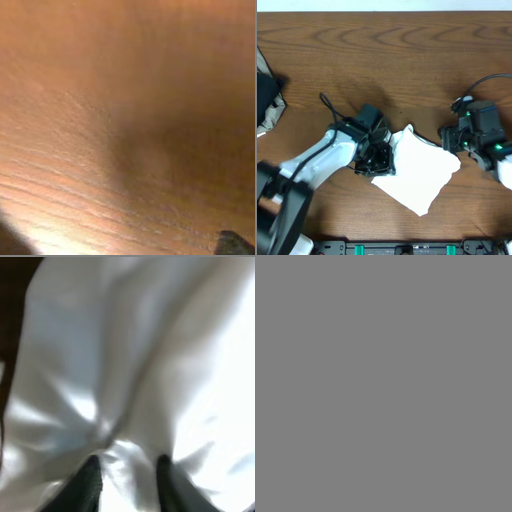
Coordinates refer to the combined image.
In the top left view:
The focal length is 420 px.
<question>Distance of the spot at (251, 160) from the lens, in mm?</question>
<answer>Depth: 160 millimetres.</answer>
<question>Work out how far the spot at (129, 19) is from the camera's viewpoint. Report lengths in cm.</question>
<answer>Approximately 17.1 centimetres.</answer>
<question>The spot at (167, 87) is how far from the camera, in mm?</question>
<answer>About 166 millimetres from the camera.</answer>
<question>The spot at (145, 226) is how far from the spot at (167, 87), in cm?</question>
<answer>Around 5.5 centimetres.</answer>
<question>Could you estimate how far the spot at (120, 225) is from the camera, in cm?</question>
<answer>It's 16.1 centimetres away.</answer>
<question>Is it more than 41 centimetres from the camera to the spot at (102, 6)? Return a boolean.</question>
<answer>False</answer>
